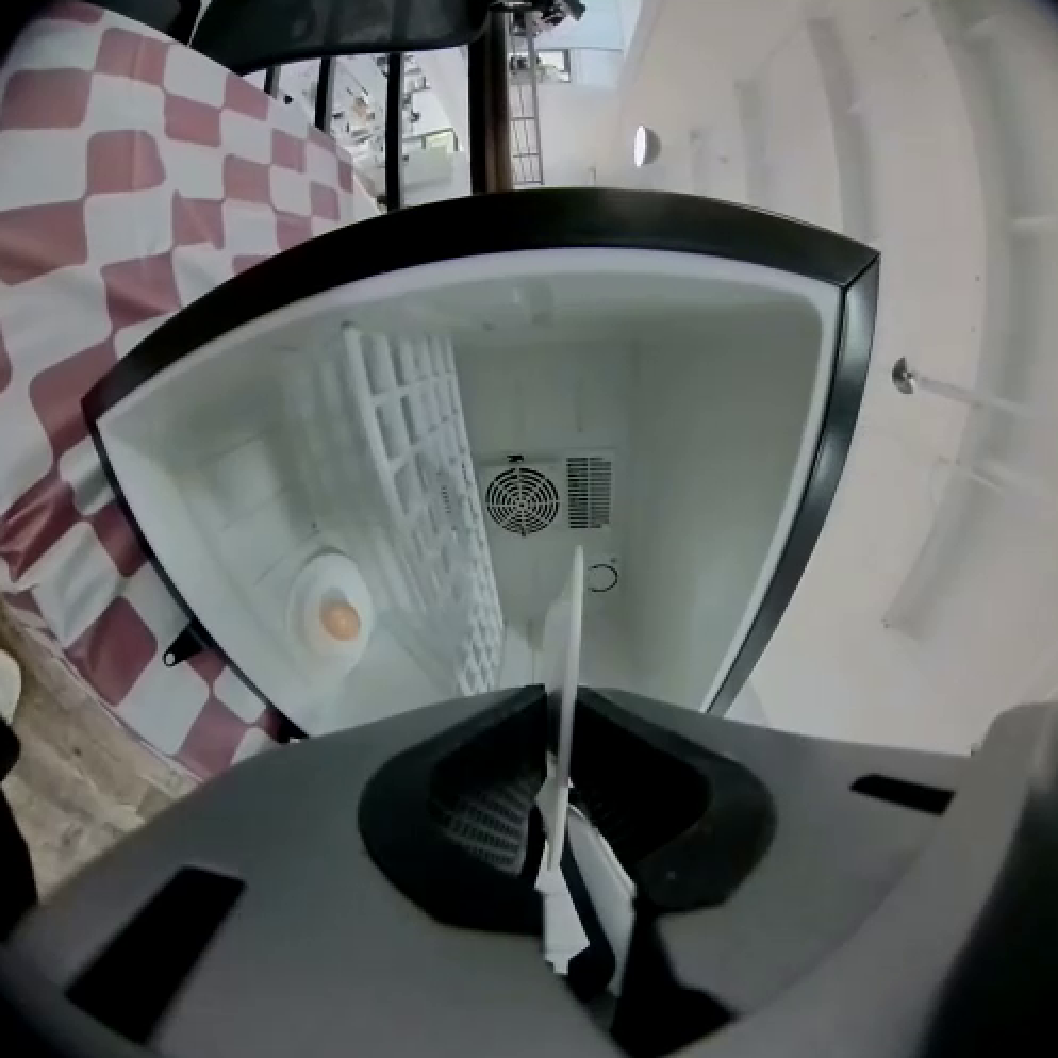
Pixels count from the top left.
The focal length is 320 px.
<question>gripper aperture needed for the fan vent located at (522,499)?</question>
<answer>Roughly 8 cm.</answer>
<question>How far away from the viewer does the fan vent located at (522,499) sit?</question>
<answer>Roughly 34 cm.</answer>
